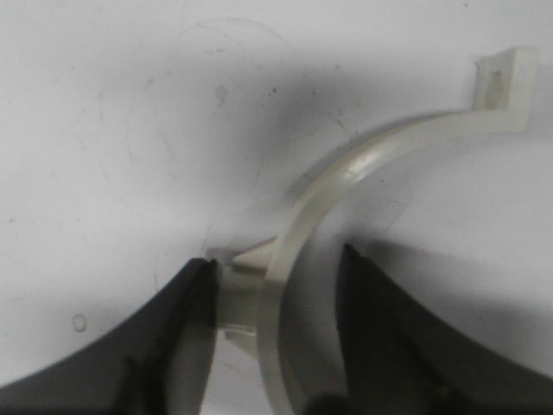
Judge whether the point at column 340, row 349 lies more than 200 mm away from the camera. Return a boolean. false
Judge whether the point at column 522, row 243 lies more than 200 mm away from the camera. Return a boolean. false
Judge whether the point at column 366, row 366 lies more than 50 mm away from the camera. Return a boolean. true
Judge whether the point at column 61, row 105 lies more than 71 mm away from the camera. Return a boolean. true
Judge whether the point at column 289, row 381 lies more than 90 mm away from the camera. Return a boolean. true
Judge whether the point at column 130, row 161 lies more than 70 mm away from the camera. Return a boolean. true
